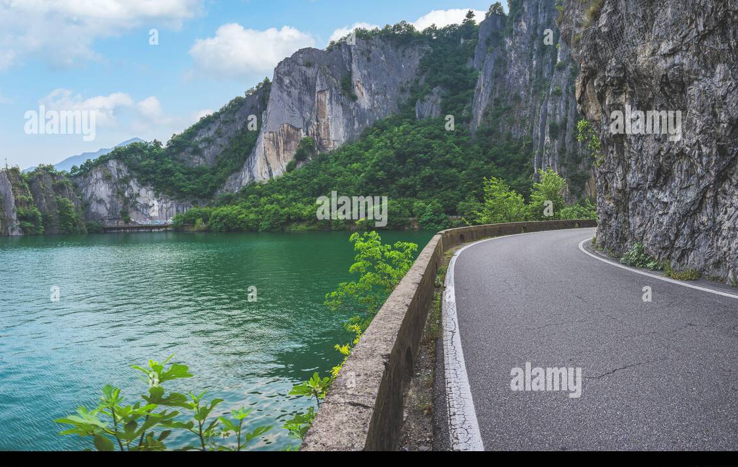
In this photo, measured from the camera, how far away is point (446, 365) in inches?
210

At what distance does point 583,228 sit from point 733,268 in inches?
1018

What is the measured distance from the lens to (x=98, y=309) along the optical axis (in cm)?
2093

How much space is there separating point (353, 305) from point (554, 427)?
1572cm

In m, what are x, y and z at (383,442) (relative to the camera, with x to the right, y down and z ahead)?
(0.09, 1.36, 3.00)

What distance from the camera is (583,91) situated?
17.2 meters

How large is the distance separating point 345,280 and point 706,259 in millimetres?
18005

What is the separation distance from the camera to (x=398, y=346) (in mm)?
4264

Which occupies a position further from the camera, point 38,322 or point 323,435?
point 38,322

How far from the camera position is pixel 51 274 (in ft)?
109

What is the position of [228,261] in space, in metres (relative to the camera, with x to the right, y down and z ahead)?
(-12.08, 2.39, 39.51)

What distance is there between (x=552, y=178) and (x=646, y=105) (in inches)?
1220

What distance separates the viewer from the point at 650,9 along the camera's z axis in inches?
485

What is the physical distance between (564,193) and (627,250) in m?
62.6

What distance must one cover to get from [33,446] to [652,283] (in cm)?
1321

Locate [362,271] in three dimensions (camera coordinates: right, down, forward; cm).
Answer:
(-21, 107, 1322)

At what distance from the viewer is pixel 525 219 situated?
40.2 m

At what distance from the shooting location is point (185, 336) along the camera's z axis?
15.8 meters

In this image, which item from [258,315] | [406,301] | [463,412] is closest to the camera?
[463,412]

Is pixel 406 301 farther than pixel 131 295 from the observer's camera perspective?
No

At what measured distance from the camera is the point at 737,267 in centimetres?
931

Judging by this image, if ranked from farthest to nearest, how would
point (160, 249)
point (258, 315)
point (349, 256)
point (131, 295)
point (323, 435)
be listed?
point (160, 249) > point (349, 256) > point (131, 295) > point (258, 315) > point (323, 435)
